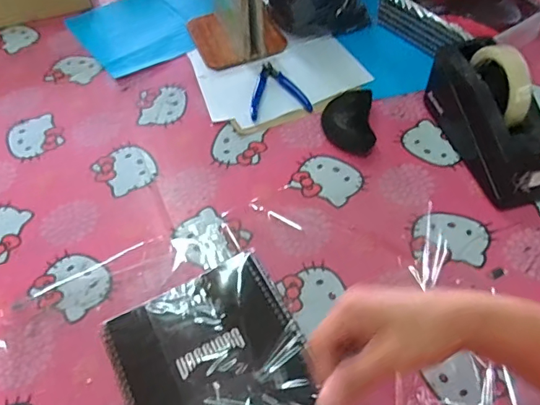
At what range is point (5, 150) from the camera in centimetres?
65.1

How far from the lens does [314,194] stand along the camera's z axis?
0.587 metres

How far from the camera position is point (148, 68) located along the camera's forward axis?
74.6 cm

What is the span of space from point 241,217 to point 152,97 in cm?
26.0

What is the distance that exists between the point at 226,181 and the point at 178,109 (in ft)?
0.507

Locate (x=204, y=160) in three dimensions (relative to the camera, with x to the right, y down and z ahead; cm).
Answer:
(-8.6, -5.5, 62.6)

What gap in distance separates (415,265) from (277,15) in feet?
1.509

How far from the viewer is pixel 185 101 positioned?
27.37 inches

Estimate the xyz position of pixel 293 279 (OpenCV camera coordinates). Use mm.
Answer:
(26, 84, 518)

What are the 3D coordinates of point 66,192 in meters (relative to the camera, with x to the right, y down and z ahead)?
(-0.259, -0.012, 0.607)

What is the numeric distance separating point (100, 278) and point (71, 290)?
0.033 m

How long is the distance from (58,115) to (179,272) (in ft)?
1.088

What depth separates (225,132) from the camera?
0.650 metres

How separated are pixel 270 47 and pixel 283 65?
55mm

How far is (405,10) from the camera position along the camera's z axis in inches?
28.85

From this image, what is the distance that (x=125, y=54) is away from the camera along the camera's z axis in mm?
764

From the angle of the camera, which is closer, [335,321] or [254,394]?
[335,321]

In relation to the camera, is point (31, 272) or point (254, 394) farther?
point (31, 272)

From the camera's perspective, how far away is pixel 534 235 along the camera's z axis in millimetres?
534

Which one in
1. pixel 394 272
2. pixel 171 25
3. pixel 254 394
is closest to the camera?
pixel 254 394

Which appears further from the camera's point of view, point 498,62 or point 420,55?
point 420,55

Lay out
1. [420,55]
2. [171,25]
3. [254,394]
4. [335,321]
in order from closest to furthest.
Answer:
1. [335,321]
2. [254,394]
3. [420,55]
4. [171,25]

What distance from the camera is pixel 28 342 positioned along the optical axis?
1.596 feet
